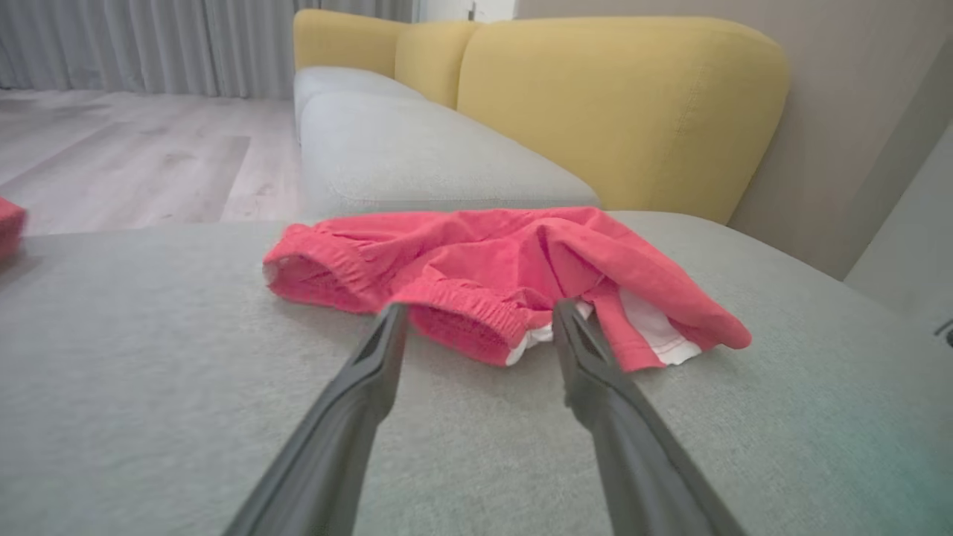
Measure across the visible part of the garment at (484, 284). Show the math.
Real span ≈ 28.3 cm
Opposite edges: (265, 276), (703, 292)
Span in the image = √((703 − 265)² + (292 − 276)²) = 438 px
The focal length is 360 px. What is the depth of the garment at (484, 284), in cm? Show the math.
Distance = focal length × real span / span in the image = 360 × 28.3 / 438 = 23.3 cm
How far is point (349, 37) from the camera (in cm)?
229.9
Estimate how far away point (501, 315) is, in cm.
19.1
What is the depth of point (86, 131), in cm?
171.4
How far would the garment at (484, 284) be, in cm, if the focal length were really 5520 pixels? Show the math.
Distance = focal length × real span / span in the image = 5520 × 28.3 / 438 = 356.7 cm
